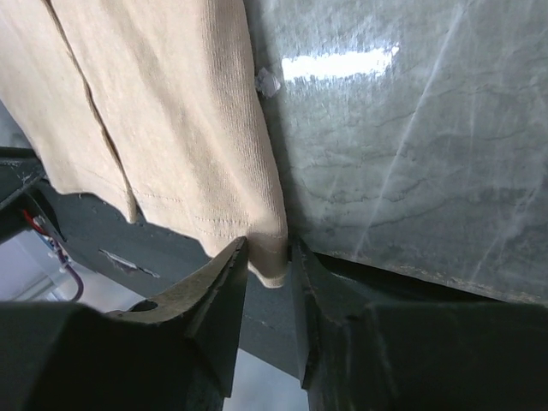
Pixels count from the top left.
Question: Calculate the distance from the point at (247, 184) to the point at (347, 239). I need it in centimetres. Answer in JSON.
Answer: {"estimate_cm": 4.4}

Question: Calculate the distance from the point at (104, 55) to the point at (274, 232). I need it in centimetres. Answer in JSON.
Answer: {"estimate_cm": 10.9}

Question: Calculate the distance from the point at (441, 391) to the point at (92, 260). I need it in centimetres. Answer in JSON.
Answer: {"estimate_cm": 40.8}

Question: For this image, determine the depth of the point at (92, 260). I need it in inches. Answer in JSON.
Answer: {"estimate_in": 14.5}

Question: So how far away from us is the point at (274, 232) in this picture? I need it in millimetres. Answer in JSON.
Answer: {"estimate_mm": 138}

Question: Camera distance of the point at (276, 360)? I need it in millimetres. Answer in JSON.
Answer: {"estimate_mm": 233}

